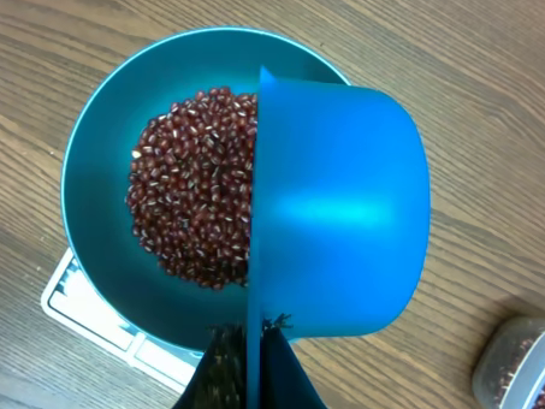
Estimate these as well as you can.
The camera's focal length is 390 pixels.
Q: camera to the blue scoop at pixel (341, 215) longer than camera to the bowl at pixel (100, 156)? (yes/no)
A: no
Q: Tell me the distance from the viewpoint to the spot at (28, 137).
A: 28 centimetres
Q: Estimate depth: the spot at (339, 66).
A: 30 centimetres
